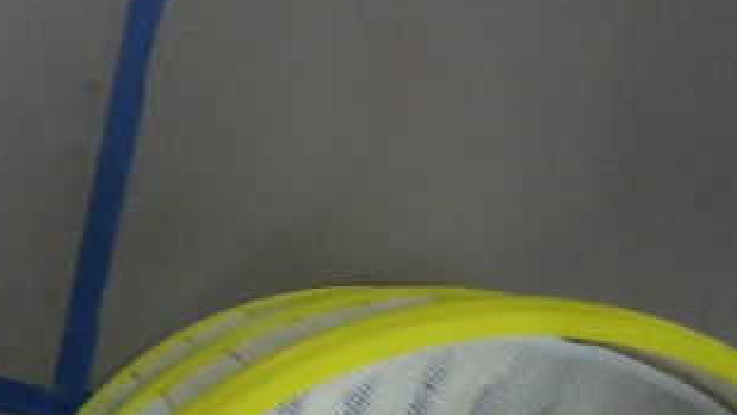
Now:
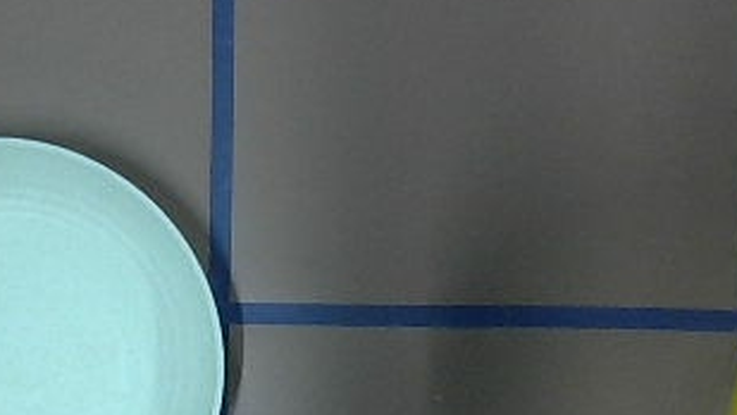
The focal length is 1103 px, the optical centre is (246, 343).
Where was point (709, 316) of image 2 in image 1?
out of view
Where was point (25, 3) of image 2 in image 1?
out of view
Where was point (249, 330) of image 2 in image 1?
out of view
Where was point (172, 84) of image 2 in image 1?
out of view
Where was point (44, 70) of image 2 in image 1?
out of view
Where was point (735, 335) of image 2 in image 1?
out of view
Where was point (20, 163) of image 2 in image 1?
out of view
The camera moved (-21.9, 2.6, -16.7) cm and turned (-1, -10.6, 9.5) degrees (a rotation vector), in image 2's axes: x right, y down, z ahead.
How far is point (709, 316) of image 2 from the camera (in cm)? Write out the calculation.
Same point in image 1: out of view, so can't triangulate
Estimated depth ~ 49.9 cm
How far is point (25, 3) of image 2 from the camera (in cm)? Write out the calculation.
Same point in image 1: out of view, so can't triangulate
Estimated depth ~ 50.1 cm
